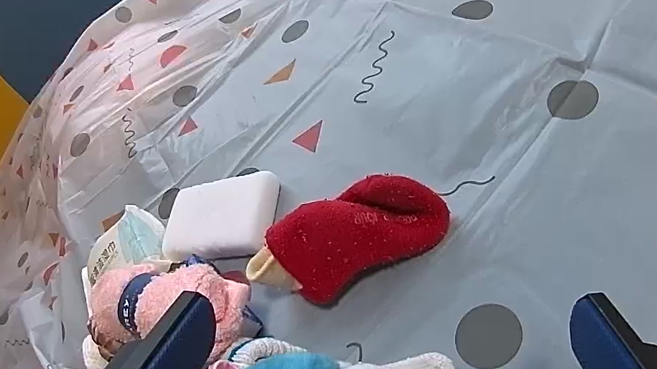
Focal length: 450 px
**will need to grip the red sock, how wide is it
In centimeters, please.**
4.2 cm or so.

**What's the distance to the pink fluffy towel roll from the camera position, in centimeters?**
I'd estimate 22.1 cm.

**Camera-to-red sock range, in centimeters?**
The depth is 22.5 cm.

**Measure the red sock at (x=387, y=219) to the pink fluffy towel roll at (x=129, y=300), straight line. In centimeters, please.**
approx 16.1 cm

